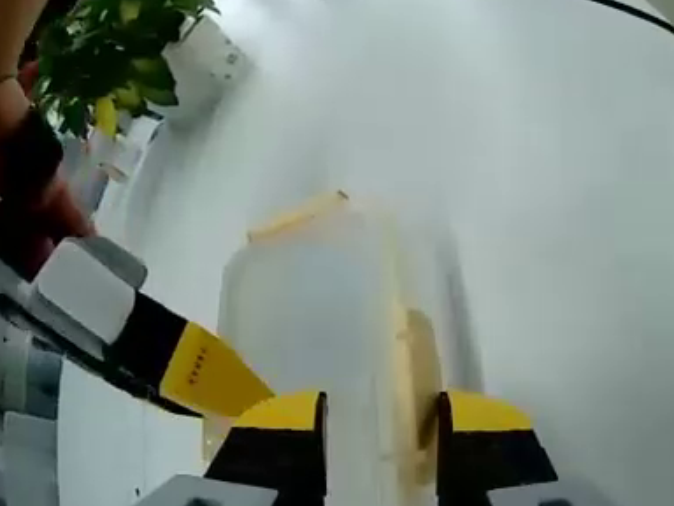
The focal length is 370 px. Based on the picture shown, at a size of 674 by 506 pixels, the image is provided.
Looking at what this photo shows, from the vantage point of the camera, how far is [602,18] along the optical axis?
0.570ft

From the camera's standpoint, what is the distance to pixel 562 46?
0.191 m

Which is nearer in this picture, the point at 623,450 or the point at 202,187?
the point at 623,450

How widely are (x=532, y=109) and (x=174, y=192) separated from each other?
19.02 inches

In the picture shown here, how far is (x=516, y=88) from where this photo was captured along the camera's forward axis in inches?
8.13

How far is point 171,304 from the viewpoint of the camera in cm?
39.6

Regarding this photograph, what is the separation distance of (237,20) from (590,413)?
960mm

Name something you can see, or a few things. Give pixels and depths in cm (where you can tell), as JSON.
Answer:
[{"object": "wide white table", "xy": [602, 194], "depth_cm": 15.2}, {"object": "yellow latch", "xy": [409, 376]}, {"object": "potted plant", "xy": [118, 51], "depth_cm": 39.7}, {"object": "clear plastic food container", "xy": [330, 387]}]

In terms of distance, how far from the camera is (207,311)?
0.340 metres

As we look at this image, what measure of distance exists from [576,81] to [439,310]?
0.547 ft

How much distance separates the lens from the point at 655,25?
5.66 inches

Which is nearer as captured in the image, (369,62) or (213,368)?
(213,368)

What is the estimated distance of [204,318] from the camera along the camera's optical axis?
0.340 meters

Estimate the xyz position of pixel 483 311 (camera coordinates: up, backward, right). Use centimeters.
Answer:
(-3.1, -17.8, 7.4)

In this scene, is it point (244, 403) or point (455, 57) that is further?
point (455, 57)

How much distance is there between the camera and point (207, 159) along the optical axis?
1.555 feet

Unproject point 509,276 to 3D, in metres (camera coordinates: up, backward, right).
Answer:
(-0.013, -0.175, 0.087)
